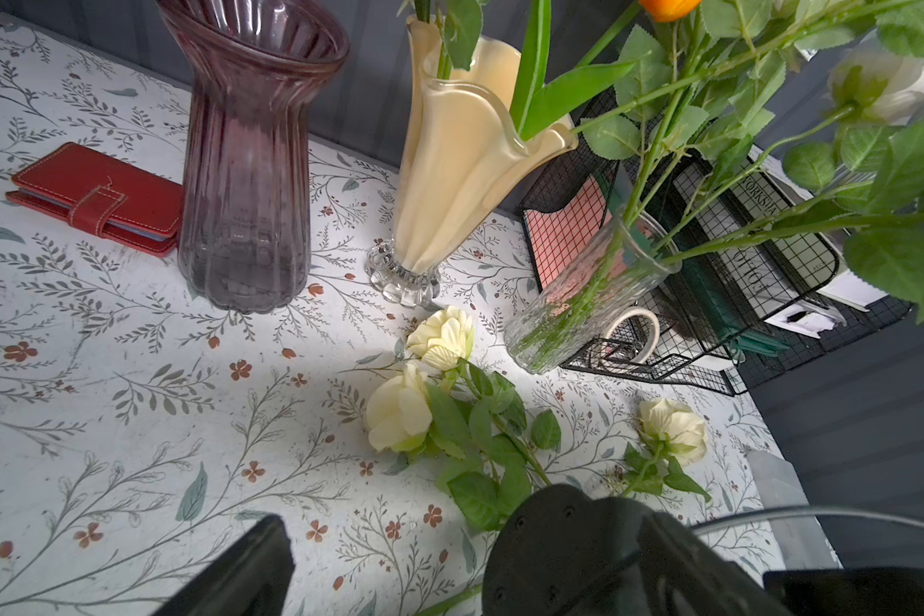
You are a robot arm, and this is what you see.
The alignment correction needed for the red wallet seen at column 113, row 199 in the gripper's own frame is 0.28 m left and 0.04 m up.
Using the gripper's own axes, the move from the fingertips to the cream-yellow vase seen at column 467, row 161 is 0.00 m right, 0.07 m up and 0.23 m forward.
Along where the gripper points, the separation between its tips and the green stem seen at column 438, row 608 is 0.09 m.
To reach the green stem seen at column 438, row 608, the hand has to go left.
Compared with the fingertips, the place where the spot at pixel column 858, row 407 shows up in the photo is higher.
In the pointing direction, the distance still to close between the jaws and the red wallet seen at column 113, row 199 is 0.25 m.
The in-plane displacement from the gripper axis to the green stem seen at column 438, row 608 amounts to 0.02 m left and 0.21 m down.
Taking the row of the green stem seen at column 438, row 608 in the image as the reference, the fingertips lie above it.
